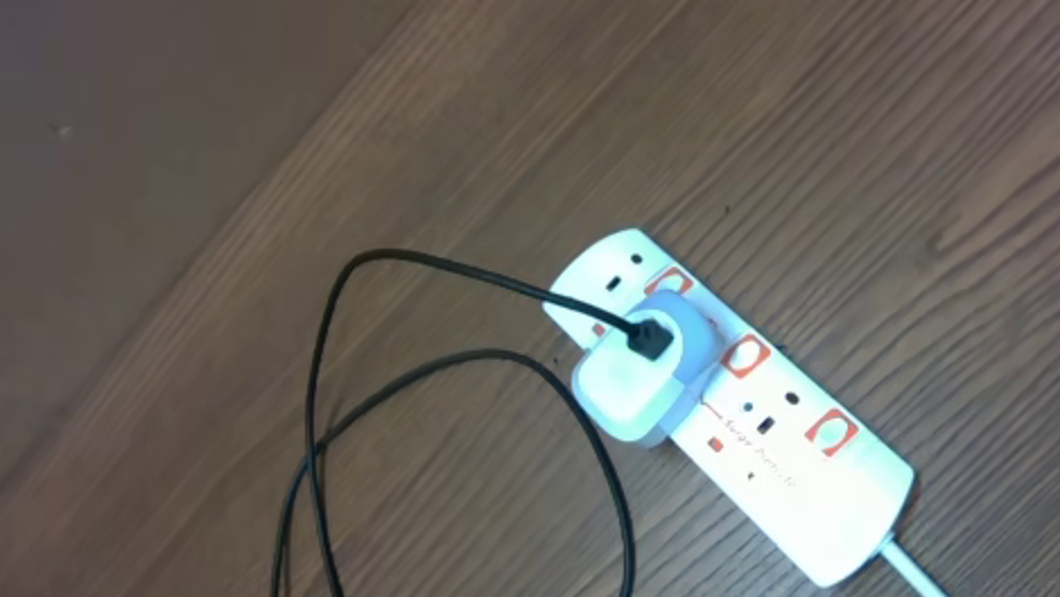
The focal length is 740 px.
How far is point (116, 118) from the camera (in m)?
0.44
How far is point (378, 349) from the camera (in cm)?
45.5
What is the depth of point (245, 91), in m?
0.47
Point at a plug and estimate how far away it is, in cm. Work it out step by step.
Pixel: (640, 374)
Opposite edges: (597, 424), (704, 316)
Size in the image = √((704 - 597)² + (424 - 316)²) = 152 px
True size ≈ 6.8 cm
Distance = focal length × true size / size in the image = 740 × 6.8 / 152 = 33.1 cm
